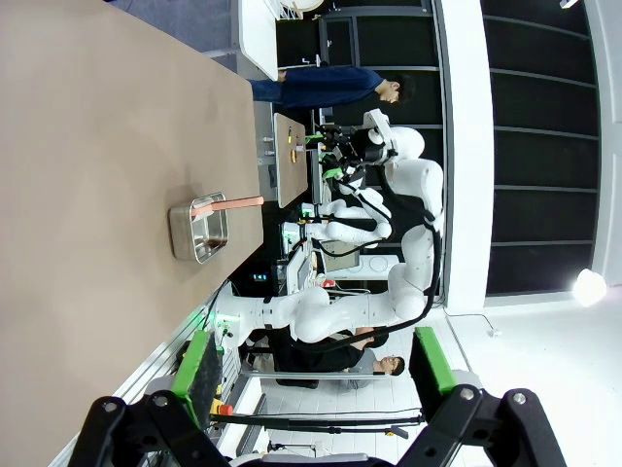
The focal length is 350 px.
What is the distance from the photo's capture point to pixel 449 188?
13.256ft

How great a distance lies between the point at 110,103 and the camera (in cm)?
45.4

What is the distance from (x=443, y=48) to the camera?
3542 mm

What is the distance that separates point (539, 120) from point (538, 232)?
144.4 centimetres

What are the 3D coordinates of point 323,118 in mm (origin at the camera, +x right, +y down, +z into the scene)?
(172, -1510, 4237)

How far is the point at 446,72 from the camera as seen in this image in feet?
11.918

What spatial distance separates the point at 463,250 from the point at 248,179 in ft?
12.116

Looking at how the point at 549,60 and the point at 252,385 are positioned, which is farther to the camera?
the point at 549,60

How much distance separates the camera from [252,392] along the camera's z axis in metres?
1.394

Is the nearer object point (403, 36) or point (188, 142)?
point (188, 142)

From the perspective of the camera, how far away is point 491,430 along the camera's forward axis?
3.64 inches

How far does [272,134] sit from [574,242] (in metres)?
4.296

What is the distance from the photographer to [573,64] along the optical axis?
10.382 ft

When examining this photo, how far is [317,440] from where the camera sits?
231.8 centimetres

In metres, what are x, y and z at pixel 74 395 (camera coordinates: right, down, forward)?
(-0.306, 0.203, 0.356)

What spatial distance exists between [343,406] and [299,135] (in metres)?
2.261

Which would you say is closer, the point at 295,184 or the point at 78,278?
the point at 78,278
